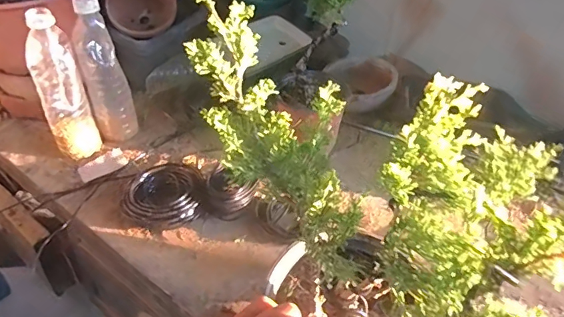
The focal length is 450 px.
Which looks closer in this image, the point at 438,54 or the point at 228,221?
the point at 228,221

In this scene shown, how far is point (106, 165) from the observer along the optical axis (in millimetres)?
649

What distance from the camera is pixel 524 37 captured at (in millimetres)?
725

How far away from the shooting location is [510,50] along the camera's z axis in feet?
2.419

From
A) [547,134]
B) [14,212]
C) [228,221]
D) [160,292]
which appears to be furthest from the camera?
[547,134]

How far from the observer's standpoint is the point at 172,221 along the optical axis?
1.822ft

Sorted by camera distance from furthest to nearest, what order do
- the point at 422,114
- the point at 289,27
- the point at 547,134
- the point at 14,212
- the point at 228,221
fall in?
the point at 289,27 > the point at 547,134 > the point at 14,212 > the point at 228,221 > the point at 422,114

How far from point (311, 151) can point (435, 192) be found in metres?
0.071

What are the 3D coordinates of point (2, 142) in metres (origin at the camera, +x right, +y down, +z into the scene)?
(-0.423, -0.024, 0.691)

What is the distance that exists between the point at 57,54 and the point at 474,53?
641 mm

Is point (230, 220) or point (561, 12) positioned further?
point (561, 12)

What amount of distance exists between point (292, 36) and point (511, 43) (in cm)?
38.5

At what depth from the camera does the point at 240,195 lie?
1.857 ft

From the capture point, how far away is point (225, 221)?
567 millimetres

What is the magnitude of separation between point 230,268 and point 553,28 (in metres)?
0.621

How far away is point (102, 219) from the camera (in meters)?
0.578

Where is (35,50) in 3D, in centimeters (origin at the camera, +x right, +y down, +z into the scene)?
(-30.6, -13.4, 56.5)

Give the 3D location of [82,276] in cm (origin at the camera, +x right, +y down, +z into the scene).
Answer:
(-30.6, 18.2, 70.4)

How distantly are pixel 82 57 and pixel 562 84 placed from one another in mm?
727

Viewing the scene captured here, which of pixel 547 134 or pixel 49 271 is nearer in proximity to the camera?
pixel 49 271

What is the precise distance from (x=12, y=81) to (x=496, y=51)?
76.3 cm

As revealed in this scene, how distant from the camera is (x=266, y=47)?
2.790ft

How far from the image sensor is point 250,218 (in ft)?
1.841
